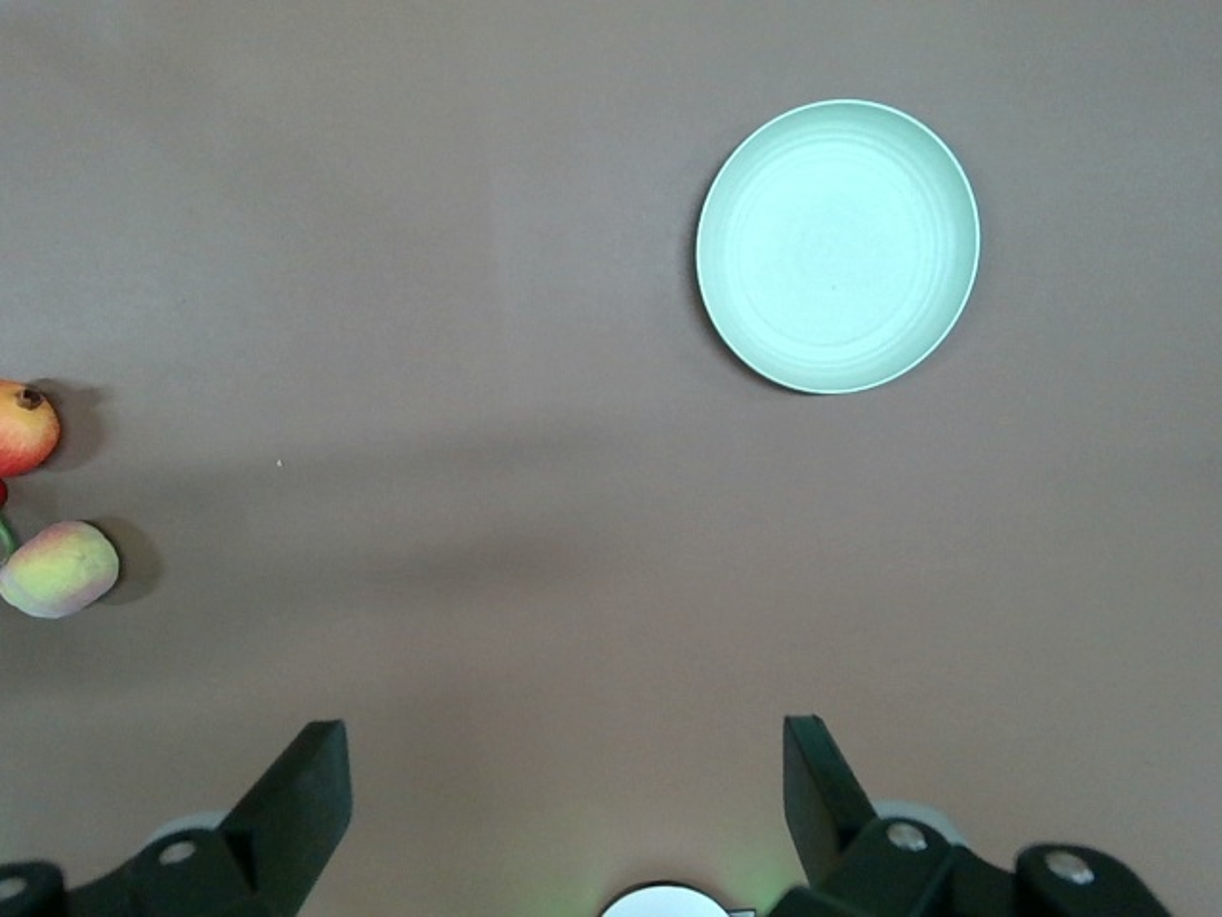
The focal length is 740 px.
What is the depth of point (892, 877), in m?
0.095
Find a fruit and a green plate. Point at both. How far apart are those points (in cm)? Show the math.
Fruit: pixel (27, 415), depth ≈ 60.8 cm
Green plate: pixel (837, 237), depth ≈ 60.0 cm
Difference in the image plane ≈ 68.4 cm
Depth difference = 60.8 - 60.0 = 0.8 cm
Total distance = √(difference in the image plane² + depth difference²) = √(68.4² + 0.8²) = 68.4 cm
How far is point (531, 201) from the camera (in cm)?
60.1
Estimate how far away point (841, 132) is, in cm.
58.4
